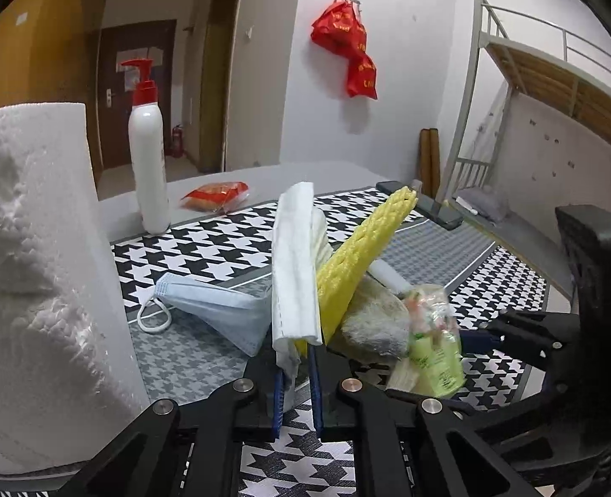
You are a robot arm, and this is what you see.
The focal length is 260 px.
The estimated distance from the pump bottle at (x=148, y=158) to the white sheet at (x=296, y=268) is 21.3 cm.
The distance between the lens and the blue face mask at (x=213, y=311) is 14.8 cm.
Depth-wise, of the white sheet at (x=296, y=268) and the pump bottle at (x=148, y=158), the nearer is the white sheet.
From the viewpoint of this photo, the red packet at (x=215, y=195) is 31.3 cm away.
